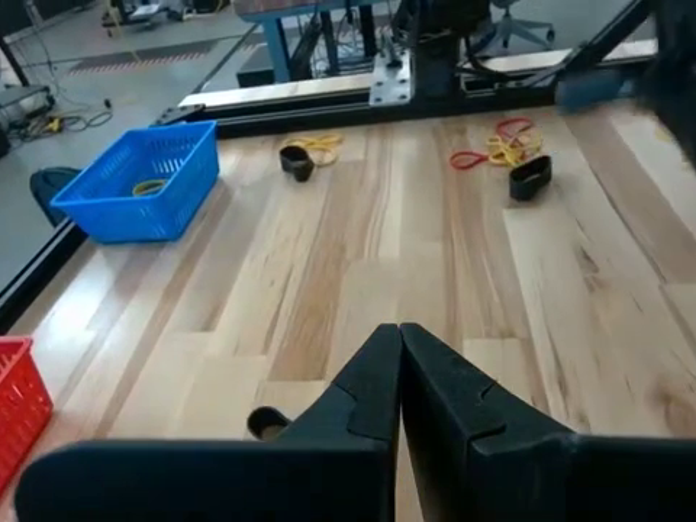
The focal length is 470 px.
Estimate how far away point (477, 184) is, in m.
0.441
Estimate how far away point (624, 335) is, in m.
0.289
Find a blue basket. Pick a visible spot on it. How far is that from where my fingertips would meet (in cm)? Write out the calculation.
Where the fingertips would meet: pixel (403, 347), depth ≈ 11.0 cm
Blue basket: pixel (158, 152), depth ≈ 53.9 cm
Forward = object depth - fingertip depth = 53.9 - 11.0 = 42.9 cm
Right of the fingertips ≈ -24.2 cm
Down from the fingertips ≈ -14.9 cm
Total distance = √(forward² + right² + down²) = √(42.9² + (-24.2)² + (-14.9)²) = 51.5 cm
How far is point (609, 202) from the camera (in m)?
0.391
